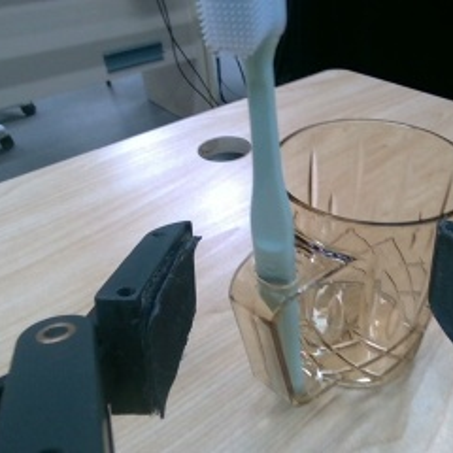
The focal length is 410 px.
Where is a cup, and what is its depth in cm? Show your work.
Pixel: (380, 178)
Endpoints: (292, 400), (396, 123)
Span in pixels = sqrt((396 - 292)**2 + (400 - 123)**2) = 296 px
Real span ~ 12.7 cm
Distance from the camera = focal length * real span / span in pixels = 410 * 12.7 / 296 = 17.6 cm
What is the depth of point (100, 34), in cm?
130.1
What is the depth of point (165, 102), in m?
1.905
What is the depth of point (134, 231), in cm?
28.9
